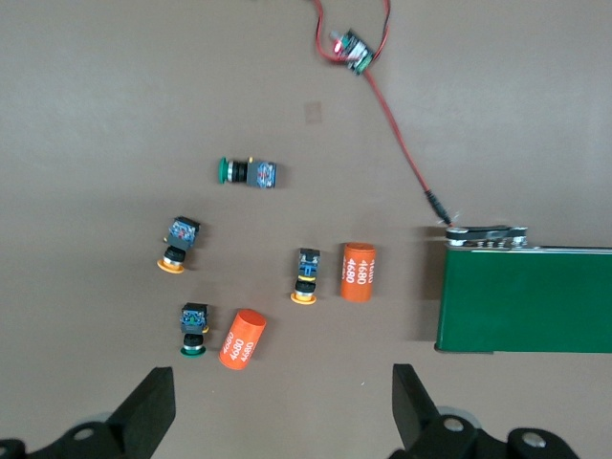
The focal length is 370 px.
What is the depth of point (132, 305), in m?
0.583
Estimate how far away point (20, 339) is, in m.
0.592
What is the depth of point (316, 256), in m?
0.538
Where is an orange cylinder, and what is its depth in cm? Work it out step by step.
Position in the image: (250, 322)
Edge pixels: (229, 367), (255, 311)
Size in pixels = √((255 - 229)² + (367 - 311)²) = 62 px
Actual size ≈ 9.2 cm
Distance = focal length × actual size / size in pixels = 370 × 9.2 / 62 = 54.9 cm
